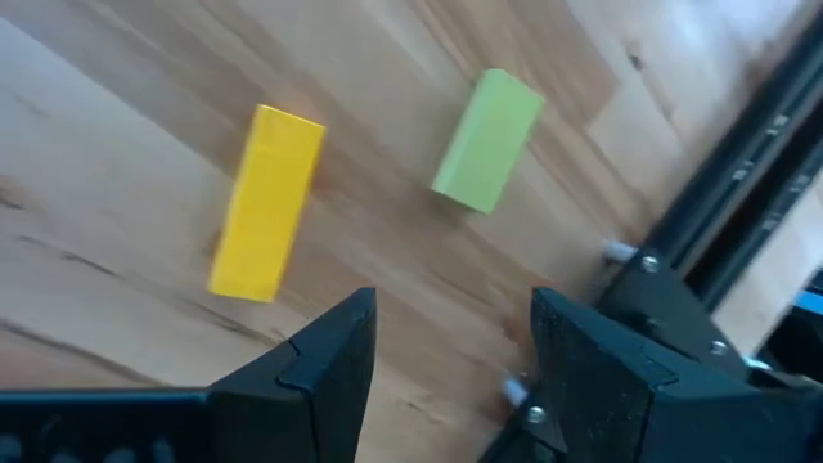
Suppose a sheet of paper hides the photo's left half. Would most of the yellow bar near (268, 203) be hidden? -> yes
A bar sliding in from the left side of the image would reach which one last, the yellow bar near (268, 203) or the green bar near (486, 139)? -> the green bar
